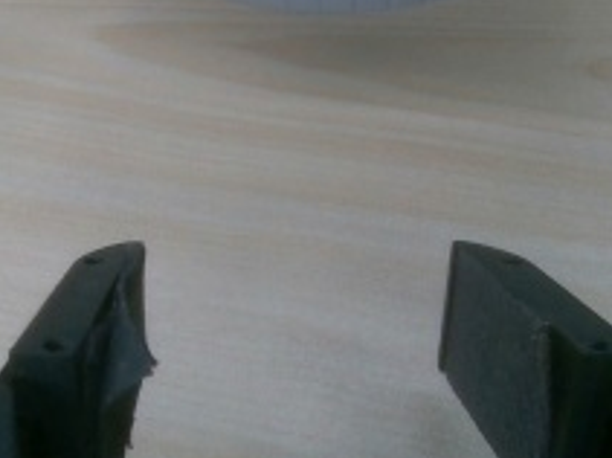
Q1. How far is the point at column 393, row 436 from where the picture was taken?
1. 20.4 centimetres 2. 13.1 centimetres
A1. 2. 13.1 centimetres

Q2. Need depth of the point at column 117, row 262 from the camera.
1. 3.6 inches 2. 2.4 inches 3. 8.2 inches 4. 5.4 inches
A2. 1. 3.6 inches

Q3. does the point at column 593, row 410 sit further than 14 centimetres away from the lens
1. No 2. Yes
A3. 1. No

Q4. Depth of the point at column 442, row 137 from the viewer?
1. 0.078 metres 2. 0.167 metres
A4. 2. 0.167 metres

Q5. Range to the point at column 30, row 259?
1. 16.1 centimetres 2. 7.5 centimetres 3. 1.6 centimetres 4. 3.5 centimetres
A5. 1. 16.1 centimetres

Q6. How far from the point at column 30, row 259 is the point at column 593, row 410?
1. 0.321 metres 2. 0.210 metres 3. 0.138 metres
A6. 3. 0.138 metres

